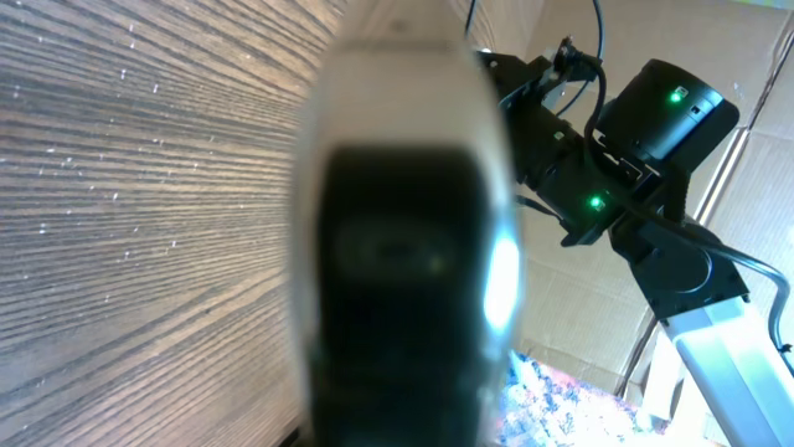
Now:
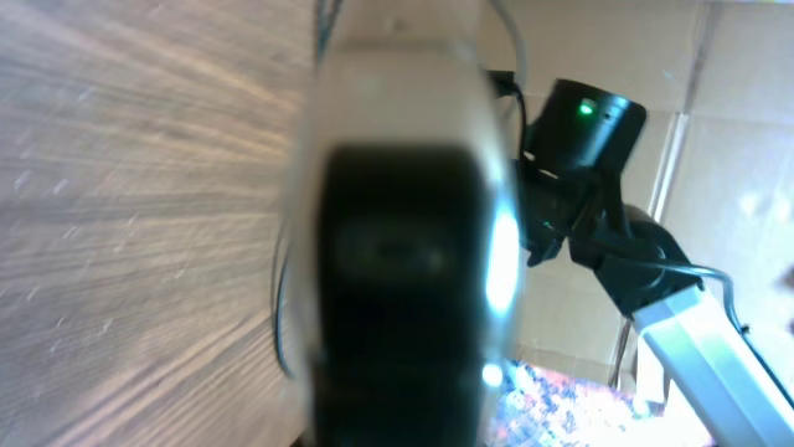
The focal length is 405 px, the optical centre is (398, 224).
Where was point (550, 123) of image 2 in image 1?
[630, 105]
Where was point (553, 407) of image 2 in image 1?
[554, 407]
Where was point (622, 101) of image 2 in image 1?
[716, 96]
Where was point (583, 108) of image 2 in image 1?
[674, 96]
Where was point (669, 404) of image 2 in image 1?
[673, 422]
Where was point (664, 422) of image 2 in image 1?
[664, 440]
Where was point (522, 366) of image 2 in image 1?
[529, 362]
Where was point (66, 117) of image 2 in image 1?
[171, 14]
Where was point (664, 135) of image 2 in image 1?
[719, 150]
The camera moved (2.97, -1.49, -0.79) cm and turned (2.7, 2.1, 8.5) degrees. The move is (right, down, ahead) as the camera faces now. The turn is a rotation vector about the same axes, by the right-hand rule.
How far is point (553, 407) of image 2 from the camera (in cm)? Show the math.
Same point in image 1: (554, 407)
Lens distortion: small
Corrected for the turn = (554, 407) rotated by (-2.7, -2.1, -8.5) degrees = (567, 403)
Parallax in x = 567 - 553 = 14 px
Pixels from centre = 567 - 398 = 169 px
Depth = (focal length * move right - pixels from centre * move ahead) / parallax = (405 * 2.97 - 169 * (-0.79)) / 14 = (1202.85 - (-133.51)) / 14 = 1336.36 / 14 = 95.5 cm
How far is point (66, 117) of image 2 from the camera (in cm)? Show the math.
Same point in image 1: (171, 14)
Lens distortion: small
Corrected for the turn = (171, 14) rotated by (-2.7, -2.1, -8.5) degrees = (129, 70)
Parallax in x = 129 - 66 = 63 px
Pixels from centre = 129 - 398 = -269 px
Depth = (focal length * move right - pixels from centre * move ahead) / parallax = (405 * 2.97 - (-269) * (-0.79)) / 63 = (1202.85 - 212.51) / 63 = 990.34 / 63 = 15.7 cm
